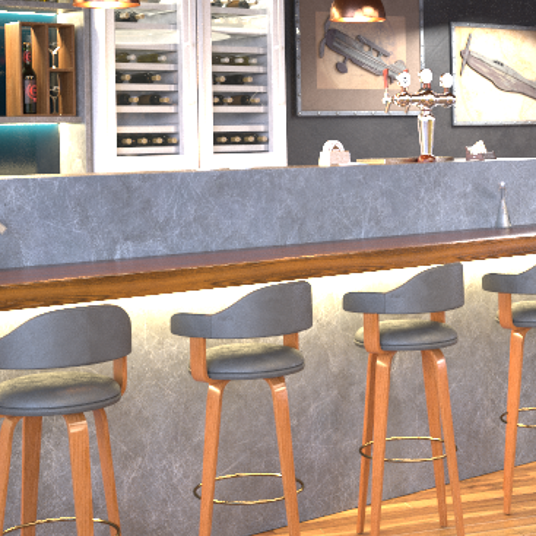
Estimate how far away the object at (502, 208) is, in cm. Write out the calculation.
Edges: (500, 181), (507, 228)
Actual size ≈ 21.1 cm
Size in pixels = √((507 − 500)² + (228 − 181)²) = 48 px
Focal length ≈ 1300 px
Depth = focal length × actual size ÷ size in pixels = 1300 × 21.1 ÷ 48 = 571.5 cm
